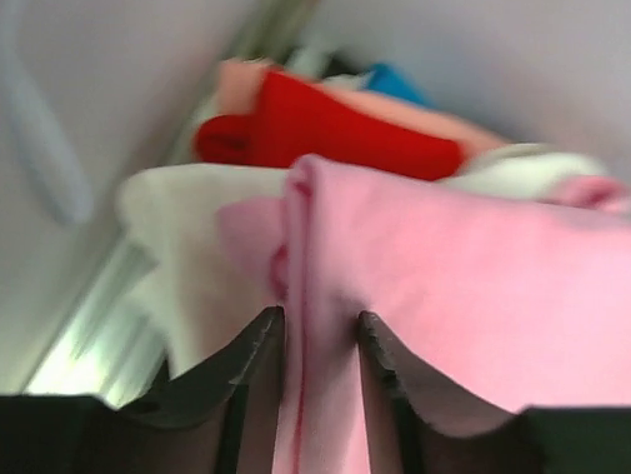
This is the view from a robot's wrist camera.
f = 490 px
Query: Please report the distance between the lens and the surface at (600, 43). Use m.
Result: Depth: 0.239m.
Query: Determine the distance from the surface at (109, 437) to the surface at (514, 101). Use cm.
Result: Roughly 32.2cm in a straight line.
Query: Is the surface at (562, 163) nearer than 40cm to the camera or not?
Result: yes
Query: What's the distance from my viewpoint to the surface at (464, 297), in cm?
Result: Close to 18.1cm.
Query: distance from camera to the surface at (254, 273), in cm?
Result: 16.9cm or so.
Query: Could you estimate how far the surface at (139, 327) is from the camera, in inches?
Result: 11.2in.
